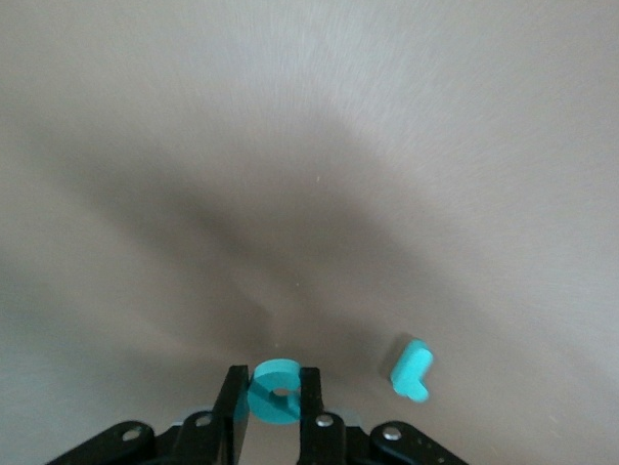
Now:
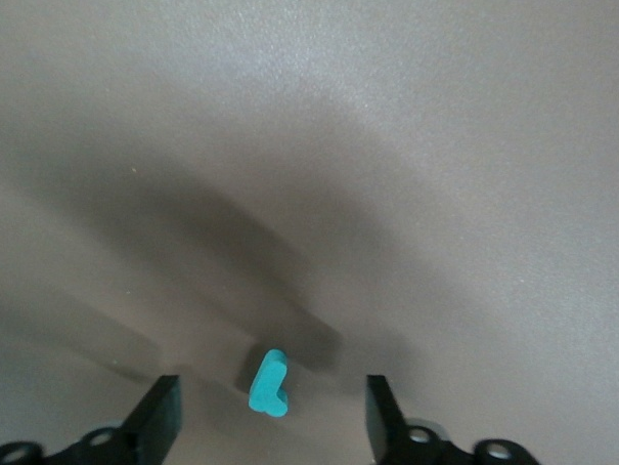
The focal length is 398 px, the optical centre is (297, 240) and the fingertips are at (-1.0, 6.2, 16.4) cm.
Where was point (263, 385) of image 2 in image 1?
[407, 372]
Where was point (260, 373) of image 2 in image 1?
[404, 361]
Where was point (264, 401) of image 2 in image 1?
[407, 386]
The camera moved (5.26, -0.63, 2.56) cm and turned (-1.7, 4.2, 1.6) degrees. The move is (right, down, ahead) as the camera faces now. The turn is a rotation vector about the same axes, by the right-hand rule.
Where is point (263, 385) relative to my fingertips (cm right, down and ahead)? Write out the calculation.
In image 1: (407, 372)
Lens distortion: small
Corrected for the turn = (407, 372) rotated by (1.7, -4.2, -1.6) degrees = (379, 354)
Parallax in x = 379 - 263 = 116 px
Pixels from centre = 379 - 297 = 82 px
Depth = (focal length · move right - pixels from centre · move ahead) / parallax = (398 · 5.26 - 82 · 2.56) / 116 = (2093.48 - 209.92) / 116 = 1883.56 / 116 = 16.2 cm
Right of the camera = (x - centre x) · depth / focal length = (263 - 297) · 16.2 / 398 = -1.4 cm
Down from the camera = (y - centre y) · depth / focal length = (385 - 240) · 16.2 / 398 = 5.9 cm
From the fingertips = (right, down, depth) - fingertips = (-1.4, 5.9, 16.2) - (-1.0, 6.2, 16.4) = (-0.4, -0.3, -0.2) cm
Would closing now pinch that exact spot? yes
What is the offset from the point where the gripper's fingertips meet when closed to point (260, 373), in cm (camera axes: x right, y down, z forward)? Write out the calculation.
In image 1: (404, 361)
Lens distortion: small
Corrected for the turn = (404, 361) rotated by (1.7, -4.2, -1.6) degrees = (376, 344)
Parallax in x = 376 - 260 = 116 px
Pixels from centre = 376 - 297 = 79 px
Depth = (focal length · move right - pixels from centre · move ahead) / parallax = (398 · 5.26 - 79 · 2.56) / 116 = (2093.48 - 202.24) / 116 = 1891.24 / 116 = 16.3 cm
Right of the camera = (x - centre x) · depth / focal length = (260 - 297) · 16.3 / 398 = -1.5 cm
Down from the camera = (y - centre y) · depth / focal length = (373 - 240) · 16.3 / 398 = 5.4 cm
From the fingertips = (right, down, depth) - fingertips = (-1.5, 5.4, 16.3) - (-1.0, 6.2, 16.4) = (-0.5, -0.8, -0.1) cm
Would closing now pinch that exact spot? yes
